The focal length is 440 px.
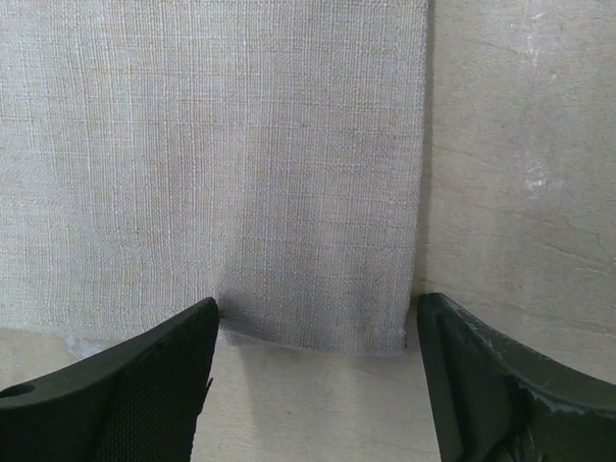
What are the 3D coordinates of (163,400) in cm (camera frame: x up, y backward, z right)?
(-4.0, -10.7, -3.4)

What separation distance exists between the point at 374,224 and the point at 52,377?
93 millimetres

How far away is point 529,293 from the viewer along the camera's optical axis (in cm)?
14.2

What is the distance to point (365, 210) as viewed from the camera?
0.461 feet

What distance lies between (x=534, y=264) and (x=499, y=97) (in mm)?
56

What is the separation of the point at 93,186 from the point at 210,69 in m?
0.055

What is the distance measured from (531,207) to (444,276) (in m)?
0.036

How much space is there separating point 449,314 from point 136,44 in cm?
12.5

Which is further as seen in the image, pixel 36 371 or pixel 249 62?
pixel 36 371

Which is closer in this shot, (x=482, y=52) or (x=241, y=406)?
(x=482, y=52)

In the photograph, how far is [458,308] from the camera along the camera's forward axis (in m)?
0.135

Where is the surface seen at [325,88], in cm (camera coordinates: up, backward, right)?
(4.3, -13.3, 0.6)

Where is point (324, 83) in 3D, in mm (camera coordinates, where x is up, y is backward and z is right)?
(45, -132, 5)

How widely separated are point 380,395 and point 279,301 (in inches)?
2.05

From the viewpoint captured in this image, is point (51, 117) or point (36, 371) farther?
point (36, 371)

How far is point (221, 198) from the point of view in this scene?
14.7 cm

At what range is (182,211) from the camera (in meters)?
0.150

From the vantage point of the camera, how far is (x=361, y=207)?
0.140 meters

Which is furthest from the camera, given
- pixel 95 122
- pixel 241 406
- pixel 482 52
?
pixel 241 406

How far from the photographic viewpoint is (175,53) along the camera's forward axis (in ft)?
0.446

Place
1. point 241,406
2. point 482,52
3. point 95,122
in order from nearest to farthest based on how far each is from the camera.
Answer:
1. point 482,52
2. point 95,122
3. point 241,406

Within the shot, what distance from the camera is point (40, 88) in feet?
0.472

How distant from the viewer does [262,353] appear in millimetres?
161
